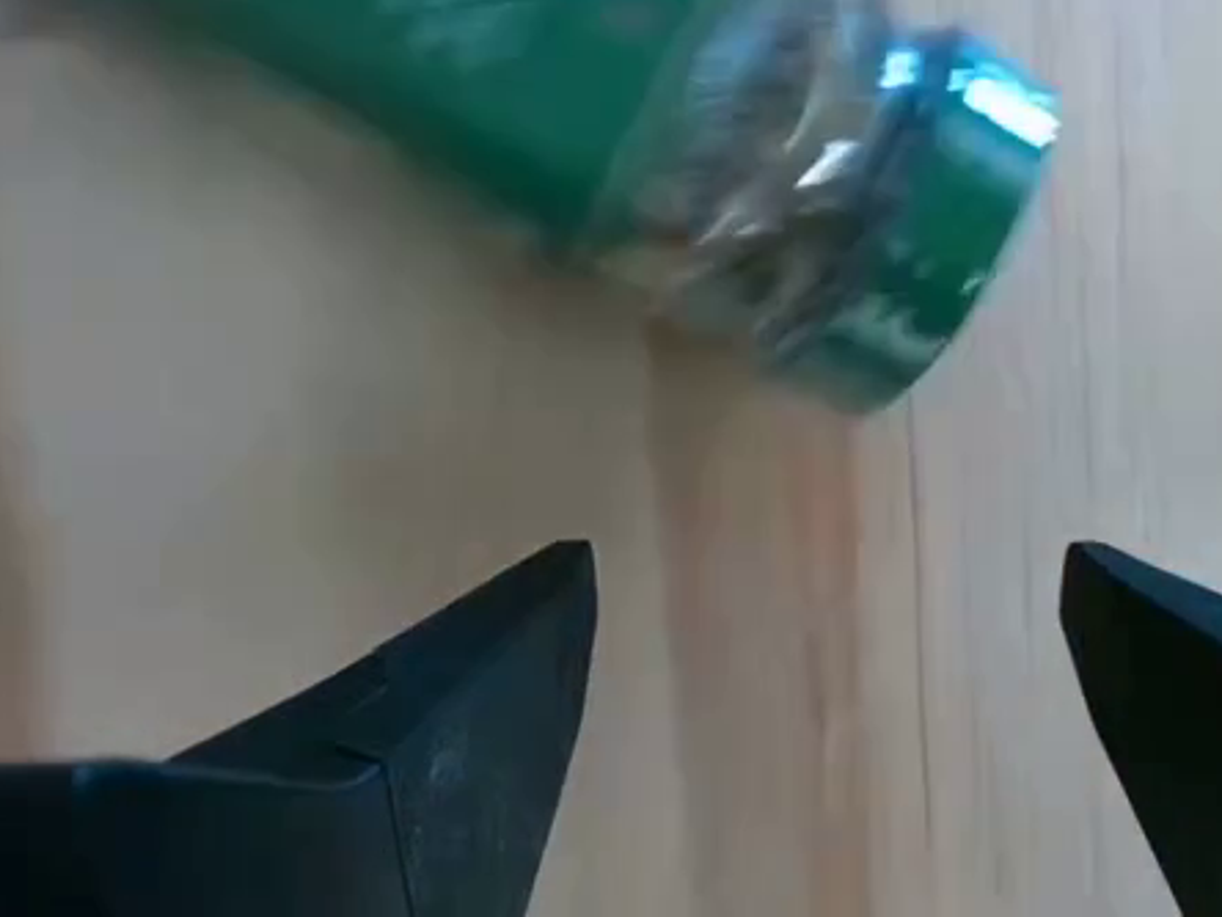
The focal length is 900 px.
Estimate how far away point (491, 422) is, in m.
0.121
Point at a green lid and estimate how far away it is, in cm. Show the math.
Position in the image: (986, 122)
Edges: (840, 406), (991, 54)
Apparent size = √((991 - 840)² + (406 - 54)²) = 383 px
Actual size ≈ 4.1 cm
Distance from the camera = focal length · actual size / apparent size = 900 · 4.1 / 383 = 9.6 cm
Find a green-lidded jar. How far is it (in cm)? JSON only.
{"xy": [766, 155], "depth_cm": 9.1}
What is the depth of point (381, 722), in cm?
6.3
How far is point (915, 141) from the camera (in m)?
0.091
